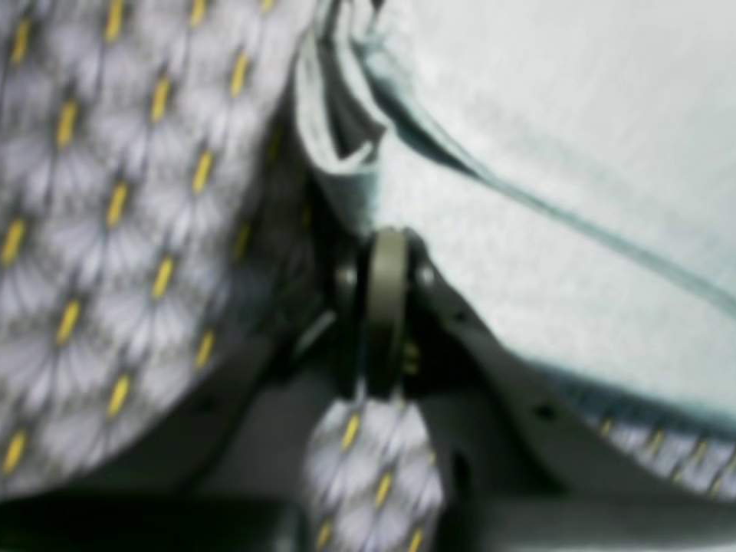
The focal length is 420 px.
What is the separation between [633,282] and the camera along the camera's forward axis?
211 mm

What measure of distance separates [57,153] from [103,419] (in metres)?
0.082

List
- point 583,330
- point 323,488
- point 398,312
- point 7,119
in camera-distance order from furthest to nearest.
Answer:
point 583,330 > point 323,488 > point 7,119 > point 398,312

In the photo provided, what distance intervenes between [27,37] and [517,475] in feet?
0.571

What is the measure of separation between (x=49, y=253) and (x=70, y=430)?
0.053 metres

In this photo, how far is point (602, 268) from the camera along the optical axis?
205 millimetres

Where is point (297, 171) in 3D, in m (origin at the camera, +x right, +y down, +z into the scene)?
(-0.026, -0.039, 0.156)

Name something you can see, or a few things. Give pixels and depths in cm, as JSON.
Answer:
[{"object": "T-shirt", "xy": [601, 191], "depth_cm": 20.8}, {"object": "table cloth", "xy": [64, 231], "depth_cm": 12.6}]

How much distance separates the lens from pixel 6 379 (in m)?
0.117

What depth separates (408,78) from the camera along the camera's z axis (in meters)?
0.162

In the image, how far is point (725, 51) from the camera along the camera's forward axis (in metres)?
0.247

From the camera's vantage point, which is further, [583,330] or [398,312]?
[583,330]

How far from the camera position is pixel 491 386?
0.069 meters

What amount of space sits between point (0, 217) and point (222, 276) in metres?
0.063

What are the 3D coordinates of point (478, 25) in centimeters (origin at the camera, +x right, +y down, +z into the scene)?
(4.8, -10.8, 18.0)

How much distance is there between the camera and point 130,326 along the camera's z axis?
13.1 cm

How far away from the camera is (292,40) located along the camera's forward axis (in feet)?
0.521

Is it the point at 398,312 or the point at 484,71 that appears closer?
the point at 398,312
